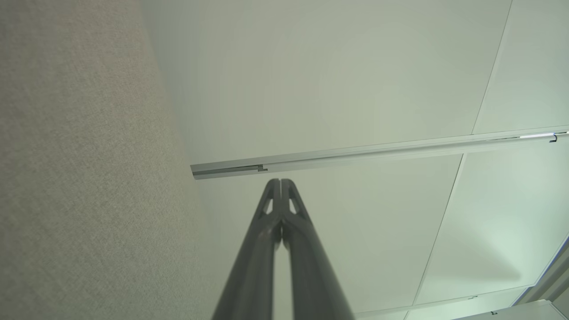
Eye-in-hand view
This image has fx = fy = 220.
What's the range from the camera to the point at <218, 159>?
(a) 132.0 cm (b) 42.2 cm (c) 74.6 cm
(c)
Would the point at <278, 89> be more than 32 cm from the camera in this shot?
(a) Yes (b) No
(a)
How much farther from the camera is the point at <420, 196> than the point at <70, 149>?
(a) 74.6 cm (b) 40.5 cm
(a)
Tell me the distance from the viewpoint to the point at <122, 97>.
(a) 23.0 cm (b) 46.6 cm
(a)
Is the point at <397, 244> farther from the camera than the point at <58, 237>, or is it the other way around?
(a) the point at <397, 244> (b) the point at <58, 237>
(a)
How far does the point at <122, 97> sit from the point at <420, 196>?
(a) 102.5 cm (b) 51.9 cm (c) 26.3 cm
(a)
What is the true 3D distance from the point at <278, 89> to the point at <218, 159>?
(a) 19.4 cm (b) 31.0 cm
(b)
